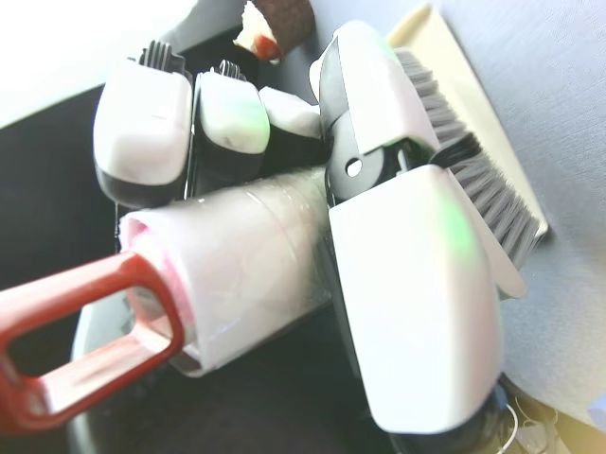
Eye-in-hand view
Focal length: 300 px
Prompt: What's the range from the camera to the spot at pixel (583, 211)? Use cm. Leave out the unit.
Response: 18.5

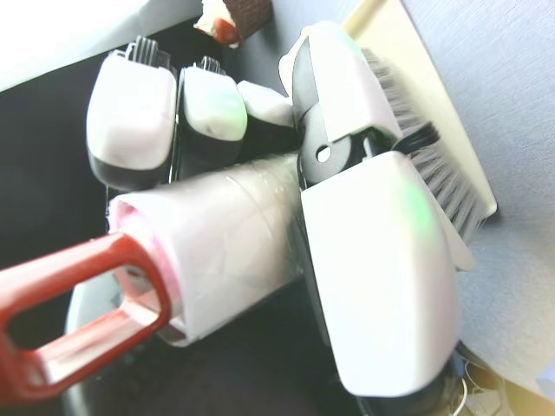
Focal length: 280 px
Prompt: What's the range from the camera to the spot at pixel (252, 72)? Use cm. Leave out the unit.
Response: 47.8

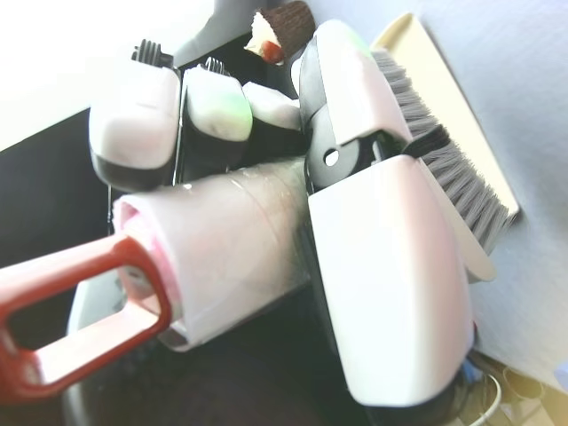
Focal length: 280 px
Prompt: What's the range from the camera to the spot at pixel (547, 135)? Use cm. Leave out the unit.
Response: 17.5

